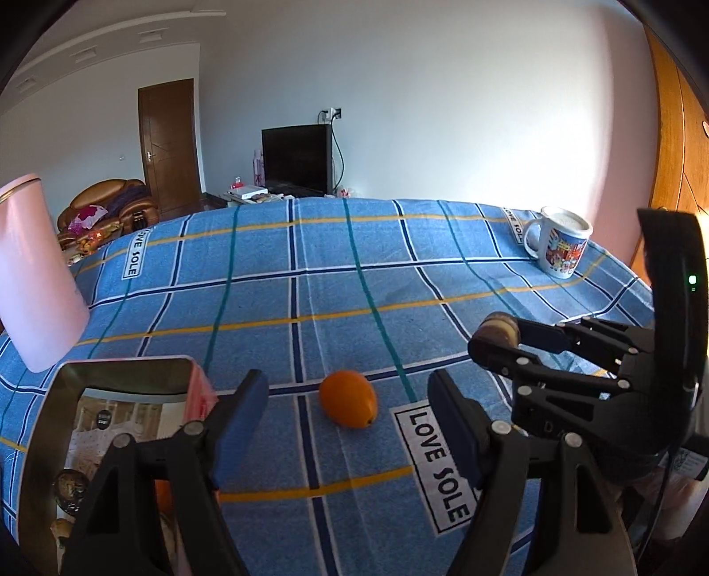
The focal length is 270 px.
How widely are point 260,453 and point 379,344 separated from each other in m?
0.131

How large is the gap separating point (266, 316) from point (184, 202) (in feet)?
14.432

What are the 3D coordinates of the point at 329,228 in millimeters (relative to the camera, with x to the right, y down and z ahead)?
(-23, -99, 348)

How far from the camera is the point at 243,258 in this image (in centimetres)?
31.4

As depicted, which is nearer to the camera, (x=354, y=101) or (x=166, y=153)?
(x=354, y=101)

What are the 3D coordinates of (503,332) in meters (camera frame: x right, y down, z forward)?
(0.103, 0.019, 0.156)

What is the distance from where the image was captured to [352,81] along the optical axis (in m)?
1.194

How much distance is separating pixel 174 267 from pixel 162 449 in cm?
30.1

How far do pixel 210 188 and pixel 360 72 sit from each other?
3185 millimetres

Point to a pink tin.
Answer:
(44, 426)

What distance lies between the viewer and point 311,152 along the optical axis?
57.08 inches

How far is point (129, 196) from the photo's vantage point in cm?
224.9

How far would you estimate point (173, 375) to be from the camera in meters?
0.158

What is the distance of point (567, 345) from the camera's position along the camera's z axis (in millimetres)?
133

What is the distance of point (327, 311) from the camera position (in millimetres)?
264

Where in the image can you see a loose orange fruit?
(349, 404)

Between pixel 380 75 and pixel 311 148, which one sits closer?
pixel 380 75

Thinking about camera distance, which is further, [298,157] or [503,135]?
[298,157]

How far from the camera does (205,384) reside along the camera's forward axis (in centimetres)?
15.1
